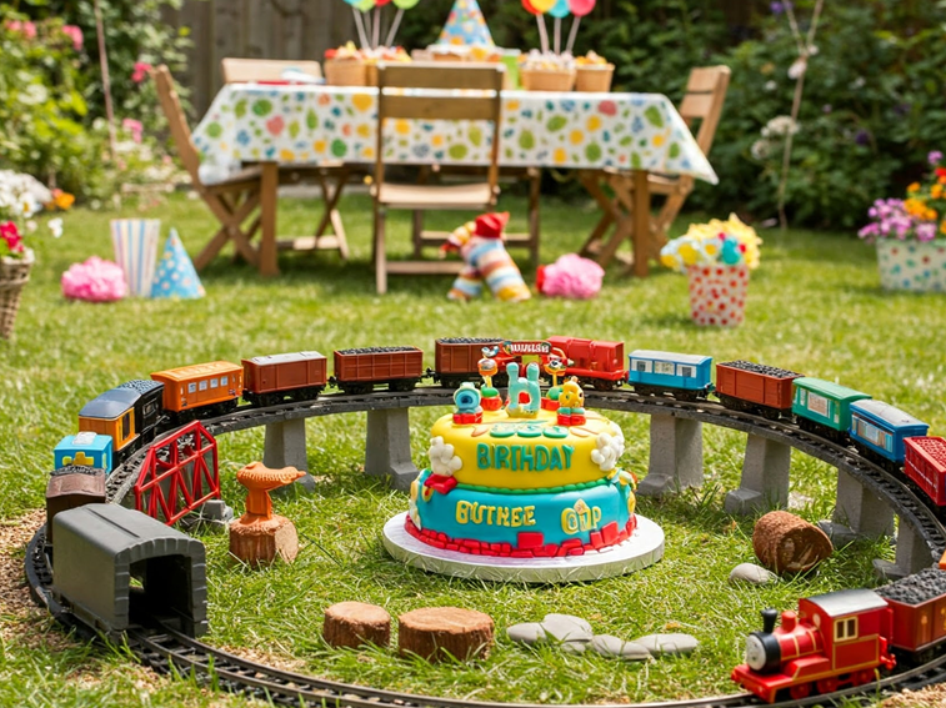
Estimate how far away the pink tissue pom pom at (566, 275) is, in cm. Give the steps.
Edges: (536, 275), (604, 275)
Physical size ≈ 31.5 cm
Size in the image = 604 - 536 = 68 px
Focal length ≈ 1290 px
Distance from the camera = focal length * physical size / size in the image = 1290 * 31.5 / 68 = 597.6 cm
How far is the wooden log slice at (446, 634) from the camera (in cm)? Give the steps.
Edges: (398, 634), (493, 634)
Physical size ≈ 17.0 cm
Size in the image = 493 - 398 = 95 px
Distance from the camera = focal length * physical size / size in the image = 1290 * 17.0 / 95 = 230.8 cm
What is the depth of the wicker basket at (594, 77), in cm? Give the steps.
Edges: (575, 77), (612, 77)
Physical size ≈ 20.1 cm
Size in the image = 612 - 575 = 37 px
Distance from the camera = focal length * physical size / size in the image = 1290 * 20.1 / 37 = 700.8 cm
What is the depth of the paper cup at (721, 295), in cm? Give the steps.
Edges: (717, 263), (718, 327)
Physical size ≈ 26.7 cm
Size in the image = sqrt((718 - 717)^2 + (327 - 263)^2) = 64 px
Distance from the camera = focal length * physical size / size in the image = 1290 * 26.7 / 64 = 538.2 cm
